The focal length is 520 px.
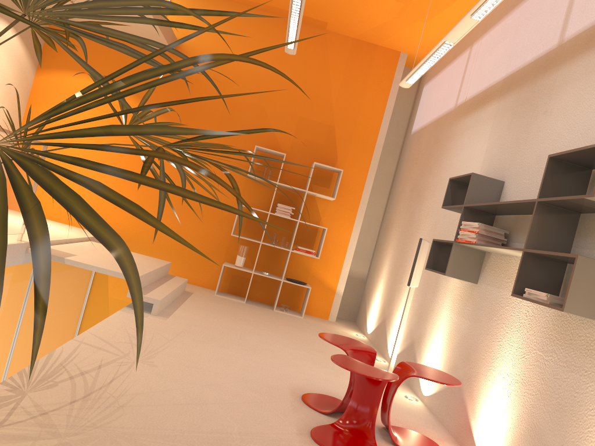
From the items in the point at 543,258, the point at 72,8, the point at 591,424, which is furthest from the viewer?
the point at 543,258

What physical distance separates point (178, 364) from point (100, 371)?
614 mm

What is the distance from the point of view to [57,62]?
6.86m

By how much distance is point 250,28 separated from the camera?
23.0ft

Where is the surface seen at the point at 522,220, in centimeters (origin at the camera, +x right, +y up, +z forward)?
(148, 1, 340)

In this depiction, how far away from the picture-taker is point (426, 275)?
4.96 meters

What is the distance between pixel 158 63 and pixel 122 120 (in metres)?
5.57

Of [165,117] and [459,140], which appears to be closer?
[459,140]

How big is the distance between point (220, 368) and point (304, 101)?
14.4 feet

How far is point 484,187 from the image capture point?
3.81 m

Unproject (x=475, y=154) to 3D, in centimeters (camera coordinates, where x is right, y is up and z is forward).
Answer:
(157, 60, 457)

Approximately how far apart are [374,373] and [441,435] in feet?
3.55

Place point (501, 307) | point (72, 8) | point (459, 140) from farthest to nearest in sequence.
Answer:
point (459, 140)
point (501, 307)
point (72, 8)

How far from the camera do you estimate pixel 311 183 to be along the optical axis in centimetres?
708

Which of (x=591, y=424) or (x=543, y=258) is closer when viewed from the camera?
(x=591, y=424)

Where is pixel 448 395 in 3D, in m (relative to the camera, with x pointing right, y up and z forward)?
(1.11, -1.27, 3.79)

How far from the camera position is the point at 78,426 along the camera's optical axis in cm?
229

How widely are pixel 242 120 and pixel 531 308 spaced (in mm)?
4904

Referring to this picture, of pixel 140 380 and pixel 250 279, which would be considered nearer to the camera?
pixel 140 380

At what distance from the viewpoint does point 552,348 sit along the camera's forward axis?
271 centimetres

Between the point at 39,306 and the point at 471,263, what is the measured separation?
11.6ft

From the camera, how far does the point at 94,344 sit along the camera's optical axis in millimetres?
3453

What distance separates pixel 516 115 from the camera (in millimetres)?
3934
